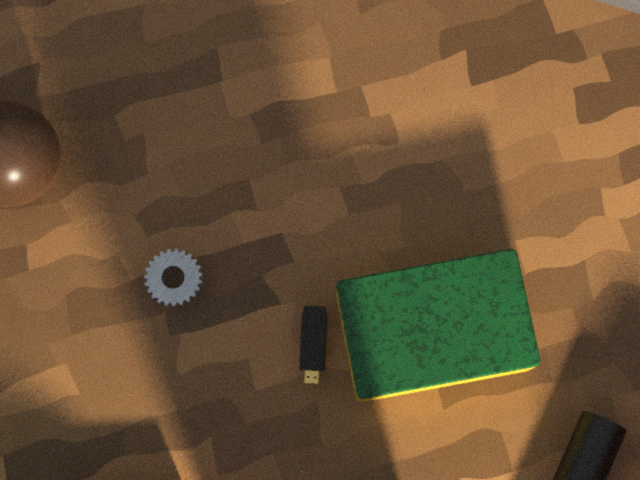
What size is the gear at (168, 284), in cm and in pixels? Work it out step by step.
Physical size ≈ 3.0 cm
Opposite edges: (154, 299), (193, 259)
Size in pixels = √((193 - 154)² + (299 - 259)²) = 56 px
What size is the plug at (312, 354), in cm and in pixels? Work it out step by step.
Physical size ≈ 4.1 cm
Opposite edges: (311, 383), (314, 306)
Size in pixels = √((314 - 311)² + (383 - 306)²) = 77 px
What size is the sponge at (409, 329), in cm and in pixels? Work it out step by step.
Physical size ≈ 9.5 cm
Opposite edges: (345, 342), (528, 307)
Size in pixels = √((528 - 345)² + (342 - 307)²) = 186 px
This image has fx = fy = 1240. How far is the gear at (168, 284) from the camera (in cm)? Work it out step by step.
Depth = focal length × physical size / size in pixels = 1240 × 3.0 / 56 = 66.4 cm
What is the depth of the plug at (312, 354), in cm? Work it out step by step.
Depth = focal length × physical size / size in pixels = 1240 × 4.1 / 77 = 66.0 cm
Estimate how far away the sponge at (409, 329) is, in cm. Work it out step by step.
Depth = focal length × physical size / size in pixels = 1240 × 9.5 / 186 = 63.3 cm
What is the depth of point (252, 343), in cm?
66.3
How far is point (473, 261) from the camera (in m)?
0.636
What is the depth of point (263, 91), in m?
0.688
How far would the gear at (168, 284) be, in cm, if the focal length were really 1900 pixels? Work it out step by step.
Depth = focal length × physical size / size in pixels = 1900 × 3.0 / 56 = 101.8 cm
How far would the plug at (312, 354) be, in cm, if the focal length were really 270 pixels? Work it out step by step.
Depth = focal length × physical size / size in pixels = 270 × 4.1 / 77 = 14.4 cm
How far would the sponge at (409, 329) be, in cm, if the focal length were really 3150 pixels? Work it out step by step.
Depth = focal length × physical size / size in pixels = 3150 × 9.5 / 186 = 160.9 cm
